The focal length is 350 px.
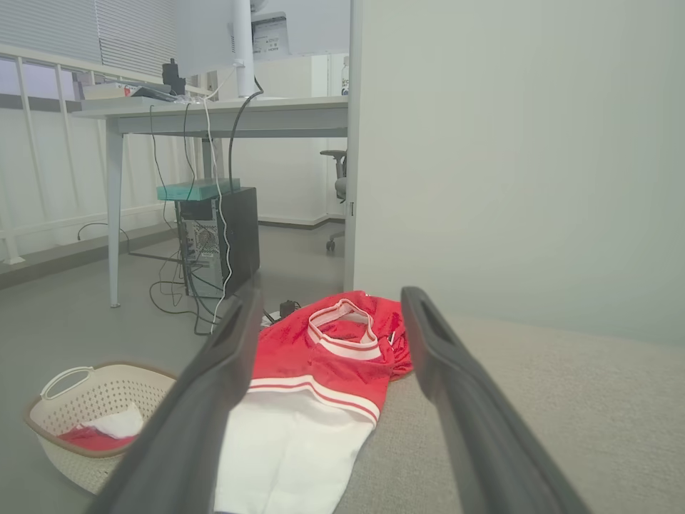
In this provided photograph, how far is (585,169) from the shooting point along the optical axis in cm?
70.9

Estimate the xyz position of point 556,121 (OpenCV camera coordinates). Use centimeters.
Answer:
(42.5, -27.0, 70.5)

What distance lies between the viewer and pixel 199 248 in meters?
1.365

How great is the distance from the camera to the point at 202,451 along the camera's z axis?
6.1 cm

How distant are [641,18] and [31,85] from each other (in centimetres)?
227.6

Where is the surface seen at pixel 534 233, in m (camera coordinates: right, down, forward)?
(0.416, -0.051, 0.769)

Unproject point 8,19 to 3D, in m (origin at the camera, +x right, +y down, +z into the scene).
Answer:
(-1.495, -1.071, 1.493)

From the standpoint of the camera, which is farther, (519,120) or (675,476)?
(519,120)

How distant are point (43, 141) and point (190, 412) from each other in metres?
2.290

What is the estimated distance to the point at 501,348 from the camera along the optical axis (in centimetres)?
44.5

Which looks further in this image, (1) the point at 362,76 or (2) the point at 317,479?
(1) the point at 362,76

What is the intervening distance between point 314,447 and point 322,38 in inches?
39.20

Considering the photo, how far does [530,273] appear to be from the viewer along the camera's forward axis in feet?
2.596

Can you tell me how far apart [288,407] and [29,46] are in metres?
2.219

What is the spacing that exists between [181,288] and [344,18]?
4.380 feet

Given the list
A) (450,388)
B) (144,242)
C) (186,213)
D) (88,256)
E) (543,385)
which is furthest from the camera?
(144,242)

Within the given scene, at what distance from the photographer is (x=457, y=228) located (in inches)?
32.32

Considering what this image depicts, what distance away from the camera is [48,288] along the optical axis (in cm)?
163.2

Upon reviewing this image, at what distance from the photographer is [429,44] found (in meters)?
0.744

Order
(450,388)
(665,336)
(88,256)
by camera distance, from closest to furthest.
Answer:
(450,388)
(665,336)
(88,256)

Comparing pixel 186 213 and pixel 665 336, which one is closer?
pixel 665 336

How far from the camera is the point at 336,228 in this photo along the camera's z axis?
3.016 metres

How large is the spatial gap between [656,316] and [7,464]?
1.438 m
